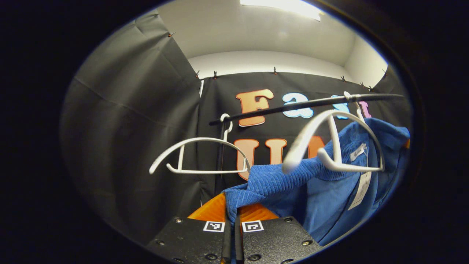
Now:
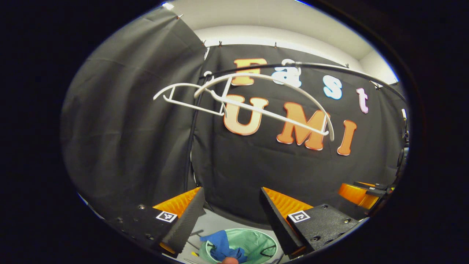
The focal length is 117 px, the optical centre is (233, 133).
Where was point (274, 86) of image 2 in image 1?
[286, 121]
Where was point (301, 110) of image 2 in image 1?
[320, 143]
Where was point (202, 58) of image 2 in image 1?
[197, 95]
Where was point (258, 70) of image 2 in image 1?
[265, 104]
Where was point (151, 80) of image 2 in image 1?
[140, 124]
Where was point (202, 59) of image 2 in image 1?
[197, 96]
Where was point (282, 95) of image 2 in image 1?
[297, 129]
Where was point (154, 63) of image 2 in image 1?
[143, 100]
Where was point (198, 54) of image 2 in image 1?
[193, 89]
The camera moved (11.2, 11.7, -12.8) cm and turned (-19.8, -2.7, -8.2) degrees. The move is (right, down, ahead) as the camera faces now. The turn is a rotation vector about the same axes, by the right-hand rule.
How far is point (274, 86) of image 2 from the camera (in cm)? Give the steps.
Same point in image 1: (286, 121)
Lens distortion: too large to triangulate
Depth ≈ 75.0 cm
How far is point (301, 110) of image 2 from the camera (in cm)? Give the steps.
Same point in image 1: (320, 143)
Lens distortion: too large to triangulate
Depth ≈ 70.5 cm
